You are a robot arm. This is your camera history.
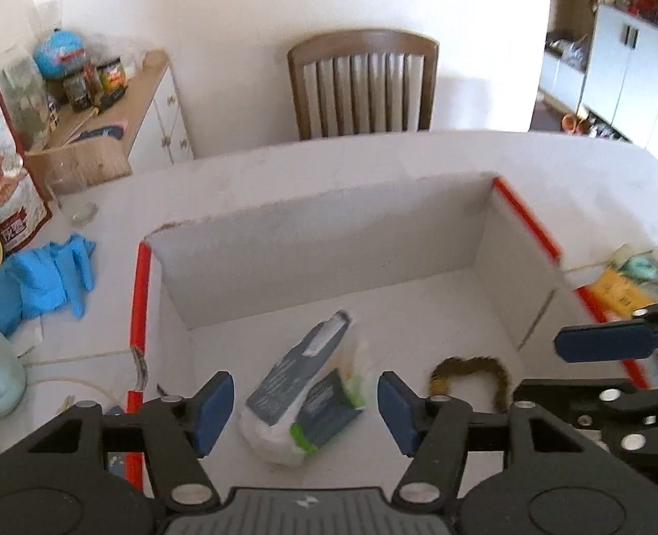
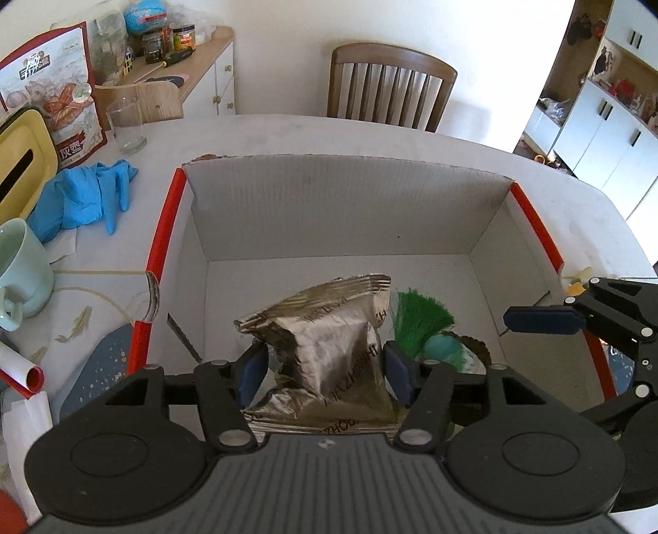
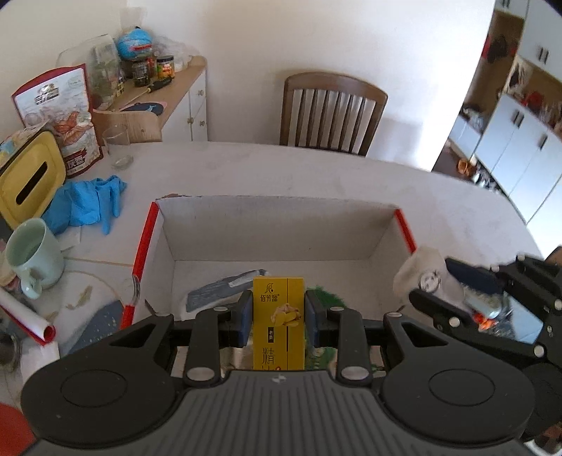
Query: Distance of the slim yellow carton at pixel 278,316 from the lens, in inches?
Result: around 5.5 in
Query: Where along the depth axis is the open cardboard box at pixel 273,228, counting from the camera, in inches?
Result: around 12.1 in
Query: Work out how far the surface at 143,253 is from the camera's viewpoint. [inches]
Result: around 8.7 in
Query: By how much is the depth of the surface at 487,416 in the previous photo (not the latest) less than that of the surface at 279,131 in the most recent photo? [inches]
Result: 44.8 in
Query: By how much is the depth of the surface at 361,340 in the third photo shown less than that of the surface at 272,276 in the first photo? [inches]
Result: 9.3 in
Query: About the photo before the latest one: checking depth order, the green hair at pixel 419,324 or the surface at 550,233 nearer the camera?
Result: the green hair at pixel 419,324
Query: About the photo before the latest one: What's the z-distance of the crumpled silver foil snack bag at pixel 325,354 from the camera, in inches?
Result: around 5.0 in
